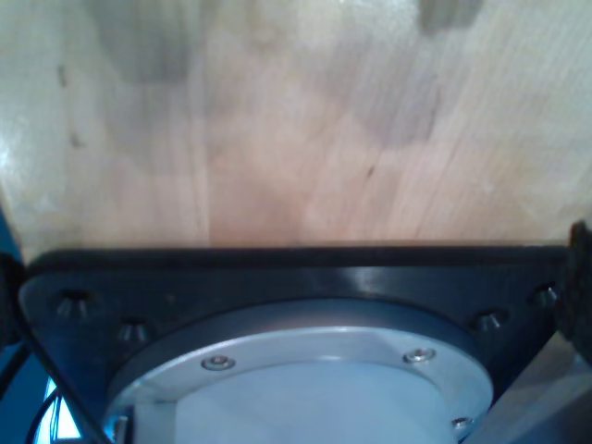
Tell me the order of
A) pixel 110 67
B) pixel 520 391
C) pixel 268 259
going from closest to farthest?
1. pixel 110 67
2. pixel 268 259
3. pixel 520 391

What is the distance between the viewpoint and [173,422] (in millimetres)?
148

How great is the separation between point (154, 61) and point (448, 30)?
5.0 centimetres

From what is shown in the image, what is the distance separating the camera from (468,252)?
14.1 centimetres

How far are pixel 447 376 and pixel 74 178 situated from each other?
0.115m

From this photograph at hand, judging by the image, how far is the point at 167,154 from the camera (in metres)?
0.110

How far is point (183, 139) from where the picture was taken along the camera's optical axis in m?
0.108

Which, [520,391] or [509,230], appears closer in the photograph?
[509,230]

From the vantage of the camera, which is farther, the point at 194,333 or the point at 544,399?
the point at 544,399

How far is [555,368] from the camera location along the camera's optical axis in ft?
0.657

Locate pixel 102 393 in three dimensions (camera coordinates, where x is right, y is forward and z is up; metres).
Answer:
(-0.053, 0.157, -0.046)

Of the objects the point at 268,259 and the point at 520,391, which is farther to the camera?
the point at 520,391

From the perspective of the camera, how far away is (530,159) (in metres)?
0.121

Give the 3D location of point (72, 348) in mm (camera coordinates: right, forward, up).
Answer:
(-57, 148, -32)

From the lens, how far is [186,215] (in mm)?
124

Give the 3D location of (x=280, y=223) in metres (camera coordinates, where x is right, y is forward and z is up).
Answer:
(-0.003, 0.129, 0.001)

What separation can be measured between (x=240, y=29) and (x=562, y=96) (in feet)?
0.207

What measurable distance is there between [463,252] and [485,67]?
5.3 centimetres

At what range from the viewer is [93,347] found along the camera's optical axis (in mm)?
148

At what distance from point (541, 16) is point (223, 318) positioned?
0.306 ft

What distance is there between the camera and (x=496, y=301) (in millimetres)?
151

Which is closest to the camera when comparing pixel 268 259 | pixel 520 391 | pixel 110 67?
pixel 110 67

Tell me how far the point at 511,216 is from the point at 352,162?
1.76 inches
